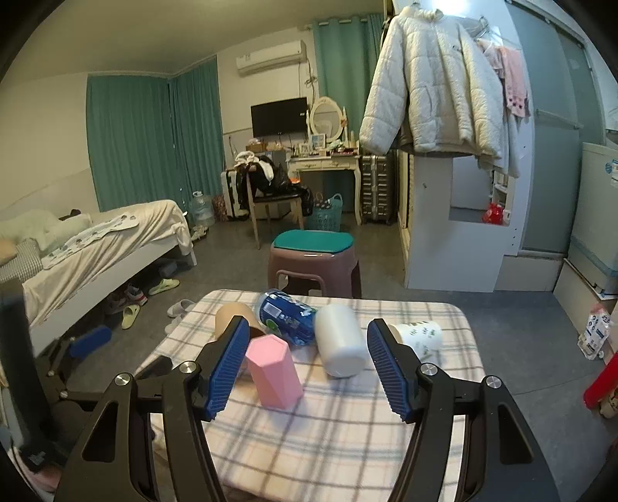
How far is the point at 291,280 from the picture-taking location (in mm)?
880

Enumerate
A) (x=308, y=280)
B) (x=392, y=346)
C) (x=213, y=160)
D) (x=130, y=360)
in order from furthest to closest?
(x=213, y=160)
(x=130, y=360)
(x=308, y=280)
(x=392, y=346)

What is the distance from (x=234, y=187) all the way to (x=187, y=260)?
4.048ft

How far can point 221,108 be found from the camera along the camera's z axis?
2.669 meters

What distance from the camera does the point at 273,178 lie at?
6.075ft

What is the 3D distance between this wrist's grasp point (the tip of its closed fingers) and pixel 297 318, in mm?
237

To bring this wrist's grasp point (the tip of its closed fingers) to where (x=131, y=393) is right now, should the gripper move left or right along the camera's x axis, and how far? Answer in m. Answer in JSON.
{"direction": "left", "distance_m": 0.061}

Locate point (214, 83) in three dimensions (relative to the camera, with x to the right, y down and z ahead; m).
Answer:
(-1.354, -2.512, 2.514)

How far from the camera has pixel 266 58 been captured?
205.9 centimetres

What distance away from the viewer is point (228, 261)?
6.234 feet

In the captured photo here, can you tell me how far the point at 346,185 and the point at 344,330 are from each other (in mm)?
2350

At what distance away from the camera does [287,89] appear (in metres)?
2.320

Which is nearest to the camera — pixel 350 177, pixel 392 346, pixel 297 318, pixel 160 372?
pixel 392 346

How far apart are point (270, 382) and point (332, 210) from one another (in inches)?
72.86

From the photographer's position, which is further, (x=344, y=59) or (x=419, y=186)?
(x=344, y=59)

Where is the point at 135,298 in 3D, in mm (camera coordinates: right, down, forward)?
(-1213, 274, 1326)

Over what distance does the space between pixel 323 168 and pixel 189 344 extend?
2.175 meters

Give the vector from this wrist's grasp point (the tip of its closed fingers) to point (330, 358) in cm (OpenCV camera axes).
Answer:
(2.7, 9.6, 16.7)

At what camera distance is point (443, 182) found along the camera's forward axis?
3.263 feet

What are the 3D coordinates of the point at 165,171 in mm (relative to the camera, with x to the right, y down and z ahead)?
(-2226, -1363, 3030)

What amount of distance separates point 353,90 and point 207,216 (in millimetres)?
2324

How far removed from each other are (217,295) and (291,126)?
2552 mm

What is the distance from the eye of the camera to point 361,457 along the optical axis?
0.666 feet

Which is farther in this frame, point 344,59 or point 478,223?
point 344,59

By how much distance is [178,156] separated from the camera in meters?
3.184

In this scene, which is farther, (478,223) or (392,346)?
(478,223)

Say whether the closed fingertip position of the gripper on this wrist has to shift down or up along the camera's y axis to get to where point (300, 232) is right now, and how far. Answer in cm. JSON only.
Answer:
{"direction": "up", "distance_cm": 14.8}
